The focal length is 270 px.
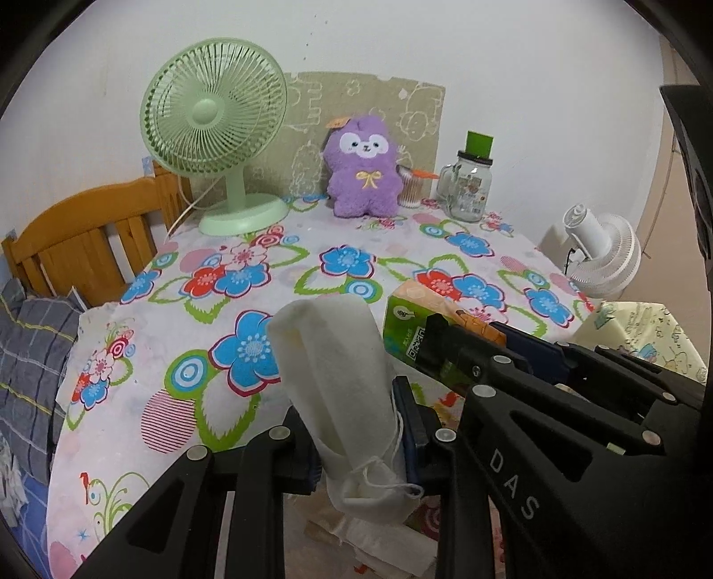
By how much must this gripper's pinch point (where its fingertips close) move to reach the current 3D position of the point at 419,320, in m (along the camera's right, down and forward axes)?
(0.031, -0.030, 0.009)

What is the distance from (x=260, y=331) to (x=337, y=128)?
41.9 cm

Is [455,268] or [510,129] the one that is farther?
[510,129]

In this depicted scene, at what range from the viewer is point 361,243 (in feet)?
1.32

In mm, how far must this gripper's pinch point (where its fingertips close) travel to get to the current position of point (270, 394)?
108

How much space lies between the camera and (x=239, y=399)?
7.82 inches

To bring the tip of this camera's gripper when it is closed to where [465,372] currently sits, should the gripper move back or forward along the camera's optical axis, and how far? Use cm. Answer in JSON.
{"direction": "back", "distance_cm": 2.8}

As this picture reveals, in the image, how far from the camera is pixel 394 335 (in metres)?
0.15

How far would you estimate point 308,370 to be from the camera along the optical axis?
0.08 metres

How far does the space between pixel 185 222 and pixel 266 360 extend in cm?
42.5

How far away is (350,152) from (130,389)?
48.3 centimetres

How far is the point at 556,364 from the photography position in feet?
0.31

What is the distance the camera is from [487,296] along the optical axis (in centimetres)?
32.2

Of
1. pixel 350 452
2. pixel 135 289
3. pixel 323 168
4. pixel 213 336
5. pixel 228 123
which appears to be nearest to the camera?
pixel 350 452

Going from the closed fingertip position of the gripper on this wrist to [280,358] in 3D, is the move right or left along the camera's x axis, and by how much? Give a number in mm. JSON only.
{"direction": "left", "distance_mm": 23}

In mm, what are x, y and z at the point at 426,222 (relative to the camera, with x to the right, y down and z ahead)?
(126, -166, 487)

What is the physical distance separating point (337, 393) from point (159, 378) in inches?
8.73

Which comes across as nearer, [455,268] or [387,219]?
[455,268]

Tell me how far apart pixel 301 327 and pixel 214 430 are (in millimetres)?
161

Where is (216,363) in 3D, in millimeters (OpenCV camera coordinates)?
(-129, 47, 222)

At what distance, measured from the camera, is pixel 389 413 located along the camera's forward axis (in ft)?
0.26

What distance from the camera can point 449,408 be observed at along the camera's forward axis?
20.4 centimetres

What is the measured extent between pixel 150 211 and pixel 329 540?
0.71 m

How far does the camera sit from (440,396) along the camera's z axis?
212 mm

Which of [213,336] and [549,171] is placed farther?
[549,171]

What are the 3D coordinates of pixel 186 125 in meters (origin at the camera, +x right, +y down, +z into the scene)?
(-0.226, -0.242, 0.243)

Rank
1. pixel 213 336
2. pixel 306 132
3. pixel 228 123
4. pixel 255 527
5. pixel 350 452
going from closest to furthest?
pixel 255 527
pixel 350 452
pixel 213 336
pixel 228 123
pixel 306 132
